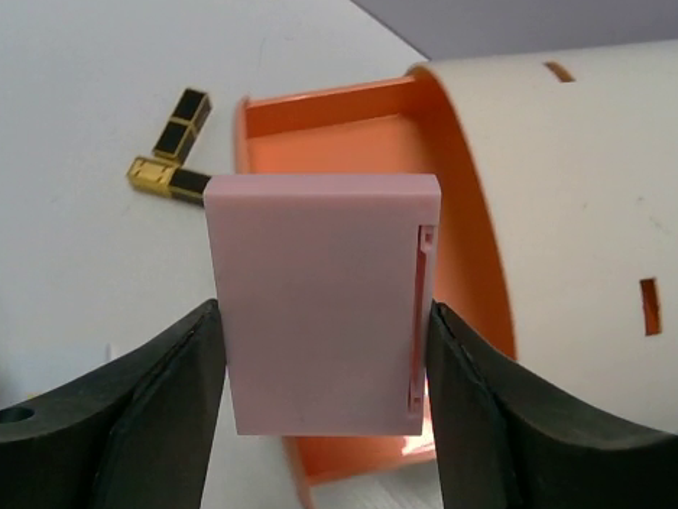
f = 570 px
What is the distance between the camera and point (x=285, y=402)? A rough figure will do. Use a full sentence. The depth at point (x=285, y=402) is 0.16 m.
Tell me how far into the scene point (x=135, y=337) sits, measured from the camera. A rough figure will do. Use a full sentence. Point (x=135, y=337) has a depth from the camera of 0.45 m.
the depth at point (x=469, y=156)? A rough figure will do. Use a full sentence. The camera sees point (x=469, y=156) at a depth of 0.23 m.
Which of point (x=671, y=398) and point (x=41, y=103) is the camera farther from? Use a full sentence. In terms of distance to the camera, between point (x=671, y=398) and point (x=41, y=103) the larger belongs to point (x=41, y=103).
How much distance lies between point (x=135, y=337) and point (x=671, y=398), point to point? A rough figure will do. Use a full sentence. From point (x=135, y=337) to point (x=671, y=398) it is 0.38 m.
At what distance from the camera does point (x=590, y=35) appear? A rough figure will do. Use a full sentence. Point (x=590, y=35) appears at a camera distance of 0.41 m.
